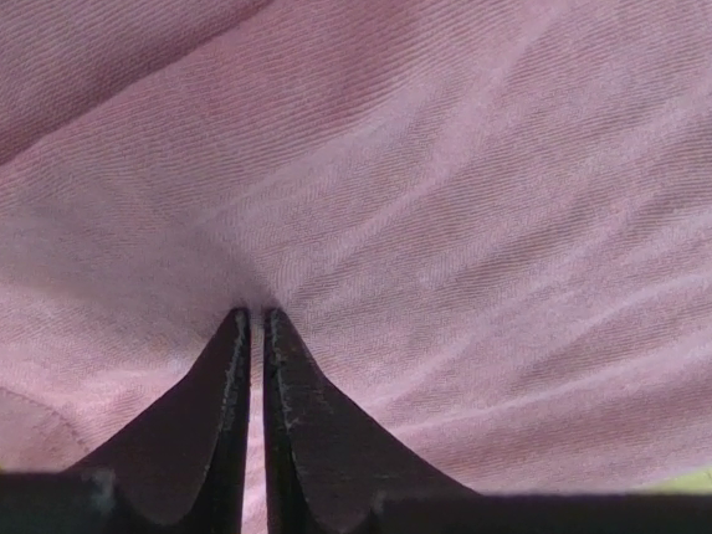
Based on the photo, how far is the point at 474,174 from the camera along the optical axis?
0.130 metres

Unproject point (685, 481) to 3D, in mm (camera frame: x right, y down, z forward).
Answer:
(81, 53, 215)

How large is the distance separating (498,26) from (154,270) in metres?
0.070

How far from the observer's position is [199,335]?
0.510 ft

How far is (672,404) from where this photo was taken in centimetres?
19.3

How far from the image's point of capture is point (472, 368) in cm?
17.5

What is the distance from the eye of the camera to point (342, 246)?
0.142 meters

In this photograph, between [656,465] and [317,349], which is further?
[656,465]

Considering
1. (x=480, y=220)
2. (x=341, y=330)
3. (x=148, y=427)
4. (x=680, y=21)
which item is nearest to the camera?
(x=148, y=427)

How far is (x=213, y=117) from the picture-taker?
112mm

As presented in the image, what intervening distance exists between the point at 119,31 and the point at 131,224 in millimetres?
35

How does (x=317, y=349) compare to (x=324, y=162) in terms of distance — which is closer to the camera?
(x=324, y=162)

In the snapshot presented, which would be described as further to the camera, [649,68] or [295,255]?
[295,255]

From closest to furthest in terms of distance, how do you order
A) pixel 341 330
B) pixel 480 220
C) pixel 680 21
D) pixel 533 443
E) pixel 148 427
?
1. pixel 148 427
2. pixel 680 21
3. pixel 480 220
4. pixel 341 330
5. pixel 533 443

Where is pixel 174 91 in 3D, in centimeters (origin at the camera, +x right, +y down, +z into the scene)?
(-2.5, -2.4, 10.9)

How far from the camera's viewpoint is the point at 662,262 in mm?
150

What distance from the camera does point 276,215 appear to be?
0.132m

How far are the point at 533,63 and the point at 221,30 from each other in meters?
0.044

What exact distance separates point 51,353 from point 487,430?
0.331 feet

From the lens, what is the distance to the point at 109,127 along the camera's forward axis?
0.364ft

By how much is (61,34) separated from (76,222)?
3.4 centimetres

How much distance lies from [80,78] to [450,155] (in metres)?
0.056

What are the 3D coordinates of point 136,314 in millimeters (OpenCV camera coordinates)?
(-41, 9, 147)
